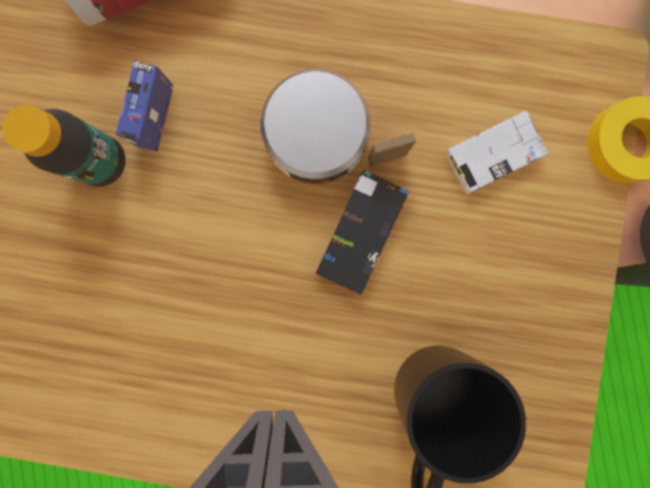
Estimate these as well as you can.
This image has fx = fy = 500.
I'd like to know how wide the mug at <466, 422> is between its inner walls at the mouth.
0.071 meters.
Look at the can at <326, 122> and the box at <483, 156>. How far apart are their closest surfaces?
0.065 meters.
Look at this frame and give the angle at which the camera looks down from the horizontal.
88 deg.
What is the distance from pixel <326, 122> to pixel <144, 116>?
0.137 meters.
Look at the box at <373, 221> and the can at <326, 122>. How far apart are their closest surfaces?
0.008 meters.
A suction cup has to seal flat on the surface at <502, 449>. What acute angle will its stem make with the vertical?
89 deg.
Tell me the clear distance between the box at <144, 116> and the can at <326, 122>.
0.082 meters.
